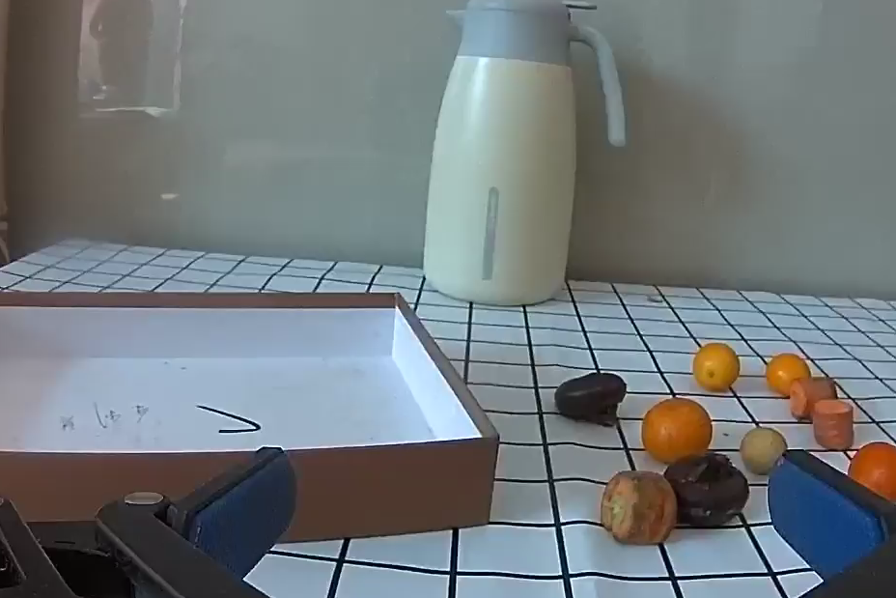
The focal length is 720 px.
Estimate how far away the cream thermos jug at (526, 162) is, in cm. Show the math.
Real span: about 26.8 cm
Edges: (510, 304), (546, 0)
Span in the image = sqrt((546 - 510)^2 + (304 - 0)^2) = 306 px
Depth = focal length * real span / span in the image = 720 * 26.8 / 306 = 63.1 cm
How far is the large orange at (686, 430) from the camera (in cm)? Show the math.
Real span: about 3.9 cm
Edges: (642, 430), (712, 430)
Span in the image = 712 - 642 = 70 px
Depth = focal length * real span / span in the image = 720 * 3.9 / 70 = 40.1 cm
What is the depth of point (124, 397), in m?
0.374
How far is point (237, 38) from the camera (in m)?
0.693
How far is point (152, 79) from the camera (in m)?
0.695
